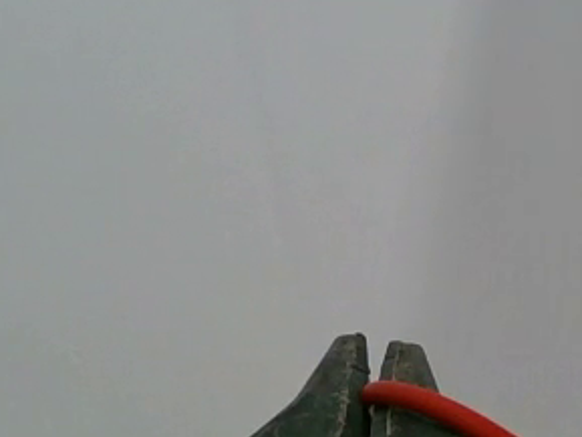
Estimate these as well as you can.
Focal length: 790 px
**Question:** Need the closer of the point at (196,327) and the point at (452,123) to the camera.
**Answer:** the point at (196,327)

**Question:** I'm trying to figure out how much farther back the point at (490,230) is than the point at (204,365). Any idea?
**Answer:** ~75 mm

**Question:** Tell me: the point at (307,35) or the point at (538,47), which is nearer the camera?
**Answer:** the point at (307,35)

**Question:** Given 70 mm, is the point at (395,381) nearer the camera than that?
**Answer:** no

